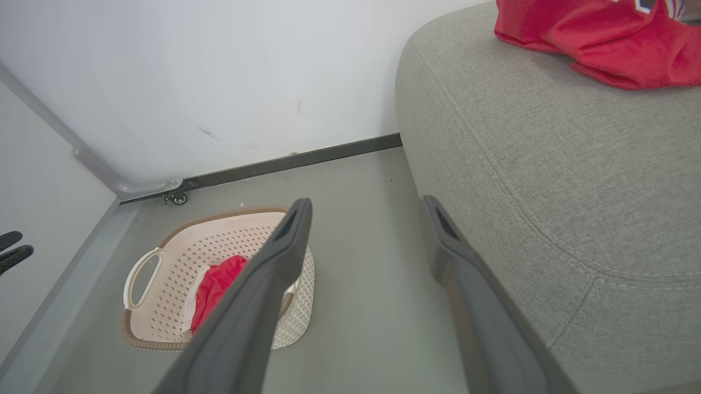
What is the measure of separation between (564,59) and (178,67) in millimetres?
676

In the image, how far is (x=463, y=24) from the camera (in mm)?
371

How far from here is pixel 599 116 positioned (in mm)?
201

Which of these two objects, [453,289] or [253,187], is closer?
[453,289]

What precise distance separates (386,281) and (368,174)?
302mm

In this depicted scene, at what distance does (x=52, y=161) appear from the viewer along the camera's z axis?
24.05 inches

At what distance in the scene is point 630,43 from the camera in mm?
195

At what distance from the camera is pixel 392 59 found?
0.583m

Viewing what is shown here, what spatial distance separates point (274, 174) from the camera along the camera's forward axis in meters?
0.808

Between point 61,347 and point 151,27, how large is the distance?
28.10 inches

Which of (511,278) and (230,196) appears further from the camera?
(230,196)

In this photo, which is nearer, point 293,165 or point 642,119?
point 642,119

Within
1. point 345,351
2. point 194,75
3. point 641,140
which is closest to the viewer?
point 641,140

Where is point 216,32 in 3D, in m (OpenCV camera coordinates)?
(-0.266, -0.322, 0.528)

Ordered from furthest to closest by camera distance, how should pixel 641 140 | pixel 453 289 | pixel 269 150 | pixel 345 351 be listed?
pixel 269 150 > pixel 345 351 > pixel 641 140 > pixel 453 289

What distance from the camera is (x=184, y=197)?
0.803m

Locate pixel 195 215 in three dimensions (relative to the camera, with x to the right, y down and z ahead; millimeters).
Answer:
(-437, 61, 760)

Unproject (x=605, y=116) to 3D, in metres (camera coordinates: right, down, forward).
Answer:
(0.195, -0.059, 0.199)

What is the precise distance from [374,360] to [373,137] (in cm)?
52.6

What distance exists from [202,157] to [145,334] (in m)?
0.487

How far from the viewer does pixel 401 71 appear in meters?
0.479

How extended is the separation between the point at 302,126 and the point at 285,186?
17.5 cm

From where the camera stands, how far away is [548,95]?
0.757 ft
